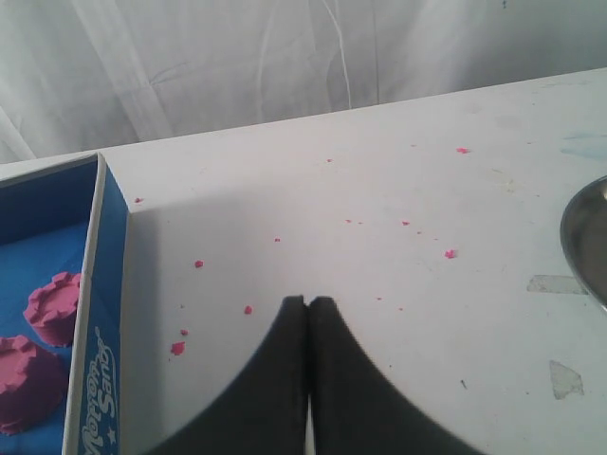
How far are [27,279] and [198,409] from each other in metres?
0.264

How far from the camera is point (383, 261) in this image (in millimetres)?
460

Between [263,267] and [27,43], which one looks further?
[27,43]

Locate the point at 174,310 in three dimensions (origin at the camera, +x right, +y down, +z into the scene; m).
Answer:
(-0.123, 0.099, 0.448)

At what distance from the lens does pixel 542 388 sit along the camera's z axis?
0.343 m

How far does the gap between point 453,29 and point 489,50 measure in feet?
0.229

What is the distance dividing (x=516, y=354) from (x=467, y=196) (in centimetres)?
19.5

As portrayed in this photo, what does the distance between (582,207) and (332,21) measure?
0.425 m

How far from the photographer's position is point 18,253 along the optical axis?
0.539 m

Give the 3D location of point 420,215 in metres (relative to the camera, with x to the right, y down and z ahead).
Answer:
(0.127, 0.010, 0.502)

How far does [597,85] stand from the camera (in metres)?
0.660

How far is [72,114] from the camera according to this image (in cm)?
77.7

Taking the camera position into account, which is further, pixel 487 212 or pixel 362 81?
pixel 362 81

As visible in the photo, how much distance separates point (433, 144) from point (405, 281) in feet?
0.762

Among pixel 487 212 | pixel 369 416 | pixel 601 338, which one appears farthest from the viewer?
pixel 487 212

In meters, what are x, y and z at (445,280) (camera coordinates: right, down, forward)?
(0.132, 0.068, 0.431)

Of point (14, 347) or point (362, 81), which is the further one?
point (362, 81)

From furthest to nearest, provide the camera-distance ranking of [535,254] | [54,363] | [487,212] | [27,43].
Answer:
1. [27,43]
2. [487,212]
3. [535,254]
4. [54,363]

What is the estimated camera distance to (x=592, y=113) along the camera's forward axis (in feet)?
1.983

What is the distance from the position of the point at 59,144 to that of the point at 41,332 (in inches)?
19.07

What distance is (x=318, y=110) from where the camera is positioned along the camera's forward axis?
78.3 cm

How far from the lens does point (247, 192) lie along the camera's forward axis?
1.901ft

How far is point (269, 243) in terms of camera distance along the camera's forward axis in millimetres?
504
